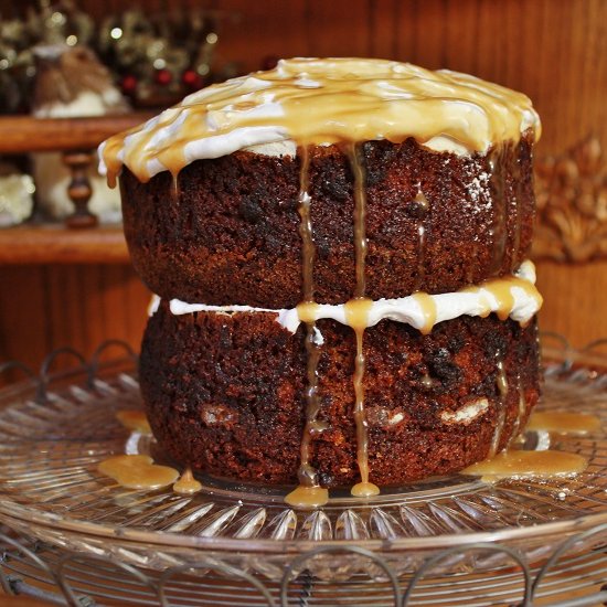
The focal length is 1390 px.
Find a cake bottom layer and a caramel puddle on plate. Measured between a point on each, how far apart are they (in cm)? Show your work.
Cake bottom layer: at (266, 384), depth ≈ 56.0 cm
Caramel puddle on plate: at (528, 465), depth ≈ 58.1 cm
Difference in the image plane ≈ 11.4 cm
Depth difference = 58.1 - 56.0 = 2.1 cm
Distance = sqrt(difference in the image plane^2 + depth difference^2) = sqrt(11.4^2 + 2.1^2) = 11.6 cm
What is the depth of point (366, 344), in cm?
55.4
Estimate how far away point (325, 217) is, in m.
0.540
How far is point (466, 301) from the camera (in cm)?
55.7
